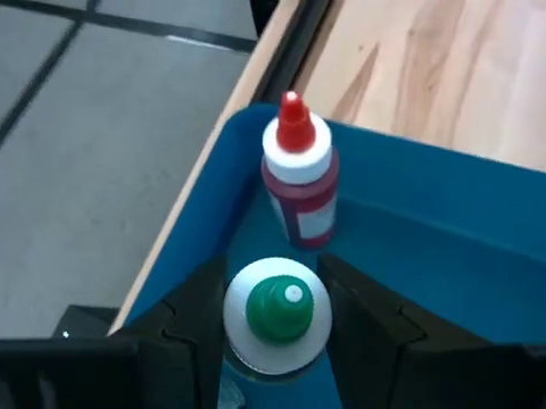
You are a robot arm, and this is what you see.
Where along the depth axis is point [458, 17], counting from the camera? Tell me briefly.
Relative to the camera, point [458, 17] sits at a depth of 287 mm.
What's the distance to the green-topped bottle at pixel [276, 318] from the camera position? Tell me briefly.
The estimated depth of the green-topped bottle at pixel [276, 318] from the camera is 79 mm.
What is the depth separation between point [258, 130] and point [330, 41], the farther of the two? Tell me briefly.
Relative to the camera, point [330, 41] is deeper than point [258, 130] by 91 mm.
